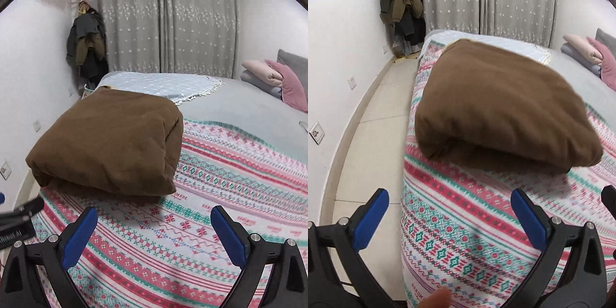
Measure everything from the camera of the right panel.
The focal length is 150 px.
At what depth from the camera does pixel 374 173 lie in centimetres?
67.7

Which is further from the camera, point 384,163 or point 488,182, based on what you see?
point 384,163

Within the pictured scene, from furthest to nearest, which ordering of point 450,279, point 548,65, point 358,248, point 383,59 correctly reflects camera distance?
point 383,59, point 548,65, point 450,279, point 358,248

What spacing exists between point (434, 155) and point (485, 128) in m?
0.095

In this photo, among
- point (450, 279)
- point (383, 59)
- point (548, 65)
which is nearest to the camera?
point (450, 279)

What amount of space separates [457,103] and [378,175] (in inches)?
27.22

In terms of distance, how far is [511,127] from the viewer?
0.159 m

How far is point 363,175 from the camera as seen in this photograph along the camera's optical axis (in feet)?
2.183

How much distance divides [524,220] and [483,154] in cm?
13.8

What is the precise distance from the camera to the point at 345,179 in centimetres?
64.3

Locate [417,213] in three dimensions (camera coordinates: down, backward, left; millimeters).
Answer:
(87, -194, 64)

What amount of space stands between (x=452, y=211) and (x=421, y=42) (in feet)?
6.704

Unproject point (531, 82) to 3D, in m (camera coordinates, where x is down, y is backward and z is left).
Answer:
(-0.123, -0.210, -0.122)

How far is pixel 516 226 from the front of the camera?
0.183 metres

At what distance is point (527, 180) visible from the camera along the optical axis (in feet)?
0.747

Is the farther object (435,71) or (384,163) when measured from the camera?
(384,163)

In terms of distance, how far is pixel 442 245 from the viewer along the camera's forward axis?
6.69 inches

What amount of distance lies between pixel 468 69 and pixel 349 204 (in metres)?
0.809

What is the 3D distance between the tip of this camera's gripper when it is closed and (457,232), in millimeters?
89

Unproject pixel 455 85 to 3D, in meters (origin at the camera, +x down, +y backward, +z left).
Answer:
(-0.083, -0.164, 0.007)

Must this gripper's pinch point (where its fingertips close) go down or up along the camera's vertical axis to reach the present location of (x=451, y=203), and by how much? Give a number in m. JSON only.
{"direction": "down", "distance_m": 0.036}

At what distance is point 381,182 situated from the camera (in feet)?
2.139

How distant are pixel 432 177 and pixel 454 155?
0.153 feet

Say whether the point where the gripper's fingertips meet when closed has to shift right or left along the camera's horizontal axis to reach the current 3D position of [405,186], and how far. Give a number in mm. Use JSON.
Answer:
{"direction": "left", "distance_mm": 84}

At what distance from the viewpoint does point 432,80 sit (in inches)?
7.28

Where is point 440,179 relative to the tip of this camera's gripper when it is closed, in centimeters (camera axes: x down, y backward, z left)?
(0.4, -8.7, 2.3)

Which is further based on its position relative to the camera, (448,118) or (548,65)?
(548,65)
